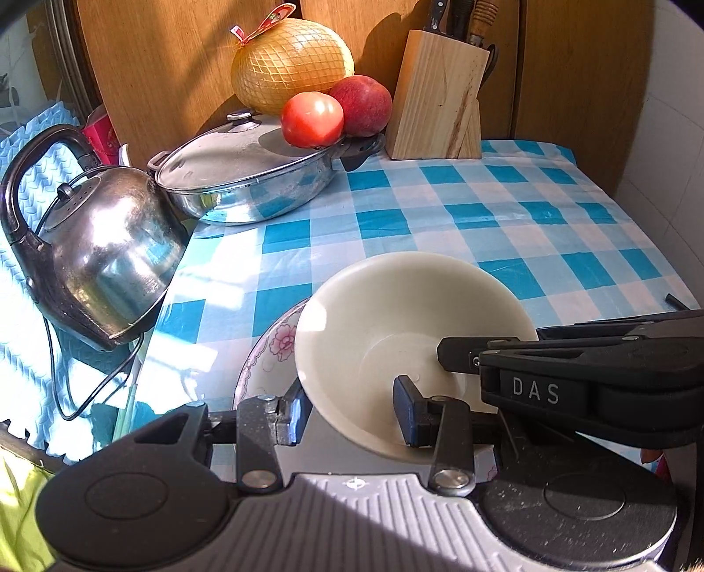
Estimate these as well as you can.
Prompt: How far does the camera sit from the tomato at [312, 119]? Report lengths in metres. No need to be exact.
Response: 0.29 m

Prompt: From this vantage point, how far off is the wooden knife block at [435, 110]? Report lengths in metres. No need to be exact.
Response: 0.42 m

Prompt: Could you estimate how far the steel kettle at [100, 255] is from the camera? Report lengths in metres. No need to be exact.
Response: 0.28 m

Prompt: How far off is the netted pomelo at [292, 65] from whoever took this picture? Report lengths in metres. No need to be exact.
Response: 0.29 m

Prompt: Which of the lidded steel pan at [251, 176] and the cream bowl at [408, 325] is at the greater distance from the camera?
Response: the lidded steel pan

